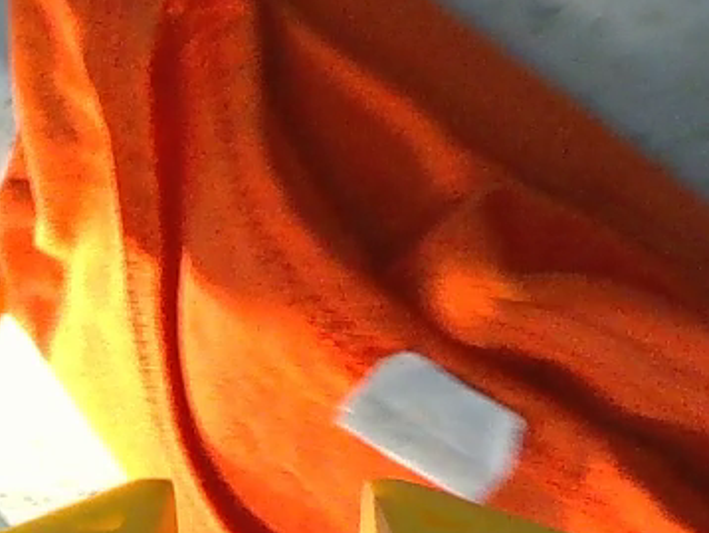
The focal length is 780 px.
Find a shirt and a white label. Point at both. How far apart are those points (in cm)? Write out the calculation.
Shirt: at (294, 203), depth: about 12.7 cm
White label: at (430, 423), depth: about 11.6 cm
Gap across the image: about 3.9 cm
Depth gap = 12.7 - 11.6 = 1.1 cm
Distance = sqrt(gap across the image^2 + depth gap^2) = sqrt(3.9^2 + 1.1^2) = 4.1 cm
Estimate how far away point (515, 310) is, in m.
0.11
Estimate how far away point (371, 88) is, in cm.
12.5
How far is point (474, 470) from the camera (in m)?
0.11
